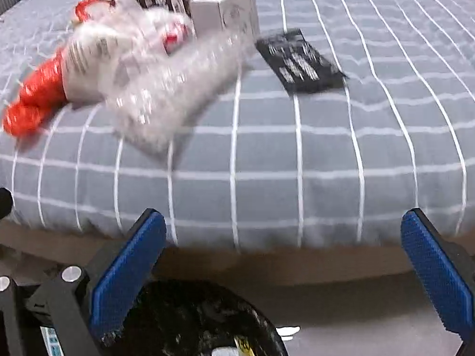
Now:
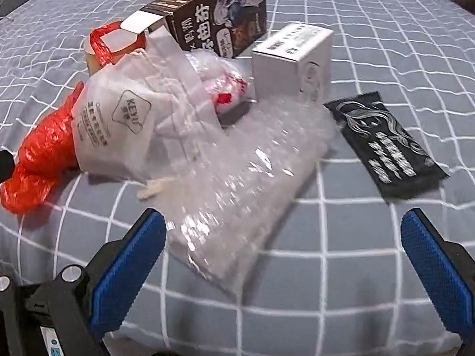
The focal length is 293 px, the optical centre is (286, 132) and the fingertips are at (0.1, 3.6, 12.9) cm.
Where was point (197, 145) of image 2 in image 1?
[149, 67]
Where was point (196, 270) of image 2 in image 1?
[142, 146]
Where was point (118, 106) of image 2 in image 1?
[94, 44]
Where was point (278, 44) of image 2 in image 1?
out of view
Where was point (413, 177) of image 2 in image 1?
[316, 79]
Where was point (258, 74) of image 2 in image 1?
[194, 18]
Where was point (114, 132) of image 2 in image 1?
[91, 63]
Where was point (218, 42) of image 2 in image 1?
[173, 6]
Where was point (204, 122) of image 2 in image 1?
[156, 54]
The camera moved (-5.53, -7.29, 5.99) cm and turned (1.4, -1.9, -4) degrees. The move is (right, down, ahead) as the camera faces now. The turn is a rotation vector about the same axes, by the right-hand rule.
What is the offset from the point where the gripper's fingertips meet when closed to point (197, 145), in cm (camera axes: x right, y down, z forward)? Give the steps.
Match in image 1: (149, 67)
Lens distortion: too large to triangulate
Depth ≈ 20.0 cm
Right of the camera = (x − centre x) × depth ÷ focal length = (197 − 286) × 20.0 ÷ 293 = -6.1 cm
Down from the camera = (y − centre y) × depth ÷ focal length = (145 − 132) × 20.0 ÷ 293 = 0.9 cm
Offset = (right, down, depth) − fingertips = (-6.1, 0.9, 20.0) − (0.1, 3.6, 12.9) = (-6.2, -2.7, 7.1) cm
If I closed now, would that point be between the fingertips? no
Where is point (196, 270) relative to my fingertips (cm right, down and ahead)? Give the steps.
Match in image 1: (142, 146)
Lens distortion: too large to triangulate
Depth ≈ 15.8 cm
Right of the camera ≈ -5.4 cm
Down from the camera ≈ 8.4 cm
Offset = (right, down, depth) − fingertips = (-5.4, 8.4, 15.8) − (0.1, 3.6, 12.9) = (-5.5, 4.8, 2.9) cm
If I closed now, would that point be between the fingertips? no
